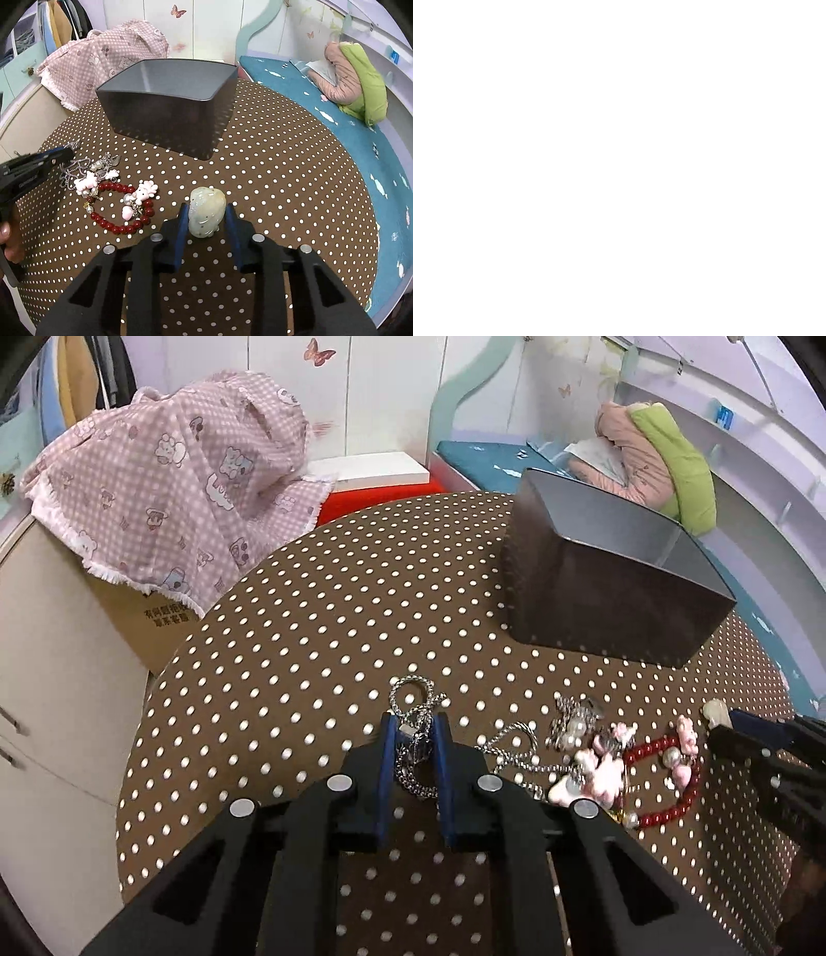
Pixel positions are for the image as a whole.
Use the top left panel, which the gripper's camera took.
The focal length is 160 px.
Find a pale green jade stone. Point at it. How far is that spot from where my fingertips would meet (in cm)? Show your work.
Where the fingertips would meet: pixel (207, 212), depth: about 12.9 cm
Pale green jade stone: pixel (206, 210), depth: about 10.9 cm
Ahead = object depth - fingertip depth = 10.9 - 12.9 = -2.0 cm
Right of the fingertips: about -0.1 cm
Down from the fingertips: about -0.7 cm
Distance = sqrt(ahead^2 + right^2 + down^2) = sqrt((-2.0)^2 + (-0.1)^2 + (-0.7)^2) = 2.1 cm
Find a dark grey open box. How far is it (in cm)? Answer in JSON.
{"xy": [168, 103], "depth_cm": 11.7}
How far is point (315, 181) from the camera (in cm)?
14.3
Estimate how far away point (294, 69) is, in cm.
106.1
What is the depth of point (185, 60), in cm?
16.6
